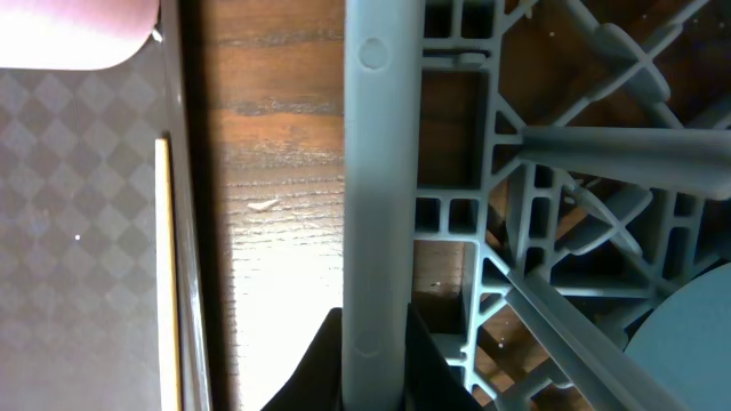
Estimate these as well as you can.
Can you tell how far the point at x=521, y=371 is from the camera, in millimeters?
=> 153 millimeters
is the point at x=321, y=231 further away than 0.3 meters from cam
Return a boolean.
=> false
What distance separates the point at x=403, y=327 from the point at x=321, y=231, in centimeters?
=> 10.0 centimeters
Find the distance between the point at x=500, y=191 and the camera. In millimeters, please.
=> 136 millimeters
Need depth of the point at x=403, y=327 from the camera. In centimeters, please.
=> 6.1 centimeters
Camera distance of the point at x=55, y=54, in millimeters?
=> 108 millimeters
